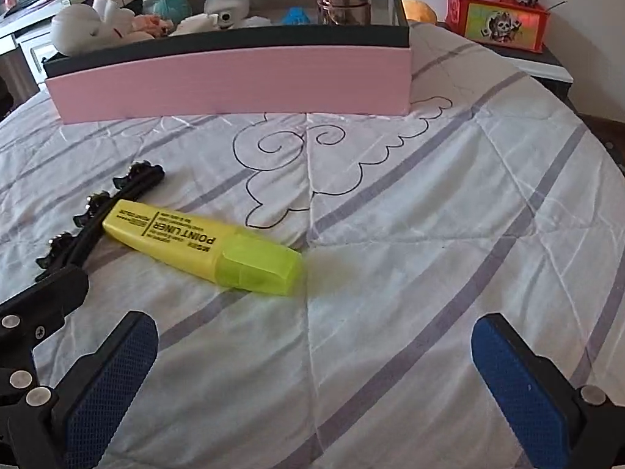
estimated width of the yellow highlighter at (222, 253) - 2.5 cm
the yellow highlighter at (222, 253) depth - 14.8 cm
